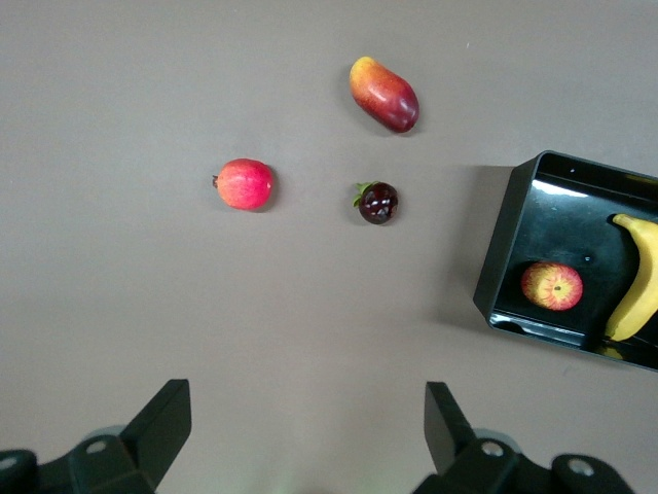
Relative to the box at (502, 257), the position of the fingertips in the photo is lower.
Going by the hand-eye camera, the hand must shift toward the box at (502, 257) up.
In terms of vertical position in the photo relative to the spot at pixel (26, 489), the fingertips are further up.
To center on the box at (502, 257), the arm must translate right.
